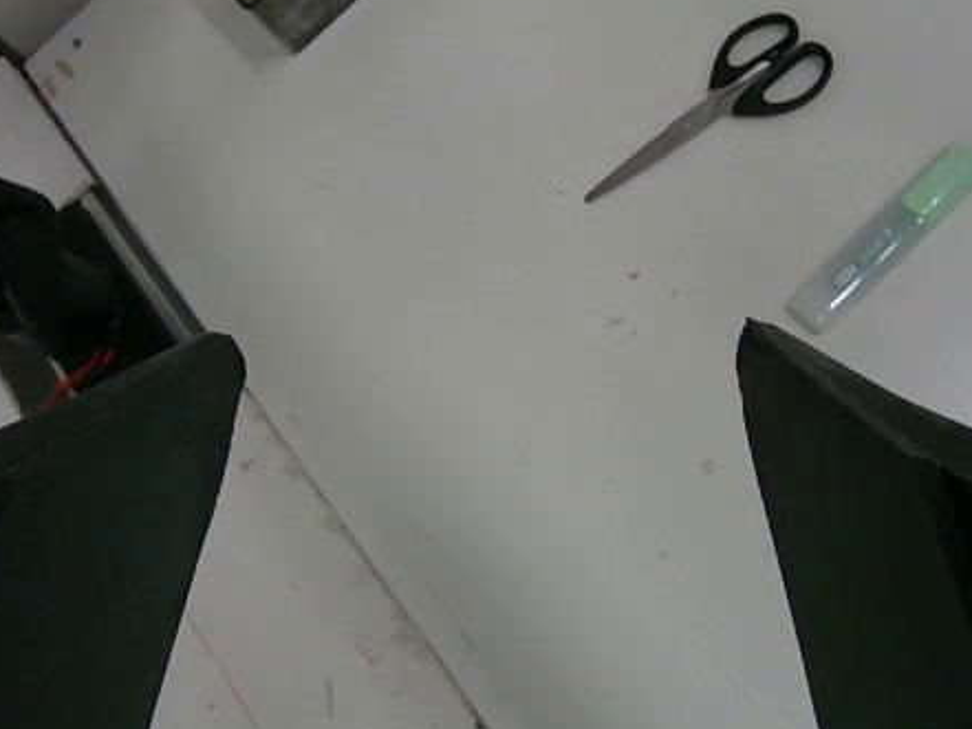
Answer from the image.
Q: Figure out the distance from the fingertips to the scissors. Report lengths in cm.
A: 38.3
